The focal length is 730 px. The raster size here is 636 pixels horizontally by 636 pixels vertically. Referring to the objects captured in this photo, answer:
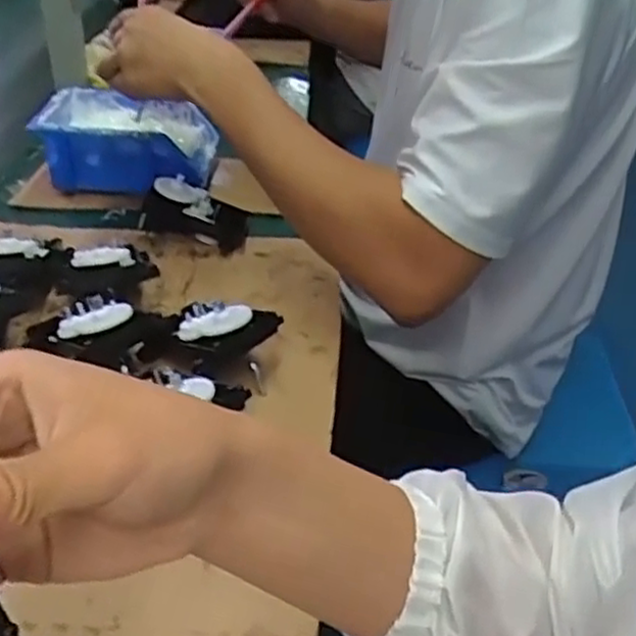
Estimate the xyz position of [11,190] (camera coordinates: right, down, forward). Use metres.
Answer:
(-0.353, -0.147, 0.838)

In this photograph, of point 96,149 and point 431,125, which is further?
point 96,149

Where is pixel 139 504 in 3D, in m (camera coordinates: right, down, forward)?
(-0.059, 0.062, 0.245)

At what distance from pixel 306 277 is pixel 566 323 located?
11.10 inches

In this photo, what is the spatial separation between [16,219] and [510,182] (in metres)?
0.516

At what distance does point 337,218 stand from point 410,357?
26.0cm

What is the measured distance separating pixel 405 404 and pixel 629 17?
457 mm

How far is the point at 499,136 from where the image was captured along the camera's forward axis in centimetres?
50.2

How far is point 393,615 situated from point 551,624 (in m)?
0.084

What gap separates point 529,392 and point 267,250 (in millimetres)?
319

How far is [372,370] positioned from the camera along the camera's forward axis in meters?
0.828

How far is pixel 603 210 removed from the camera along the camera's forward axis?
71.9 centimetres

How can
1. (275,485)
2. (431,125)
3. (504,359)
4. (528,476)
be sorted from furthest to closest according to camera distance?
(528,476), (504,359), (431,125), (275,485)

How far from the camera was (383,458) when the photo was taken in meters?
0.841

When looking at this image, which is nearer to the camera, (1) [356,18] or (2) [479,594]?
(2) [479,594]

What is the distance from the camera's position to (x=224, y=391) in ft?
1.573

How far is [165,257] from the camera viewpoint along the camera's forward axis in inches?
27.61

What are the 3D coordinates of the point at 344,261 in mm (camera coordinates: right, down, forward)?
(20, -43, 551)

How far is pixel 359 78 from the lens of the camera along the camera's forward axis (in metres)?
1.553

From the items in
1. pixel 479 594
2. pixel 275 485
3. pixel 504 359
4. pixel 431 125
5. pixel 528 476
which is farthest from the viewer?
pixel 528 476

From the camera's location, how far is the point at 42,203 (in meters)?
0.816

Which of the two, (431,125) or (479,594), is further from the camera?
(431,125)

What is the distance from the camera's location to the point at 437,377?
2.446ft
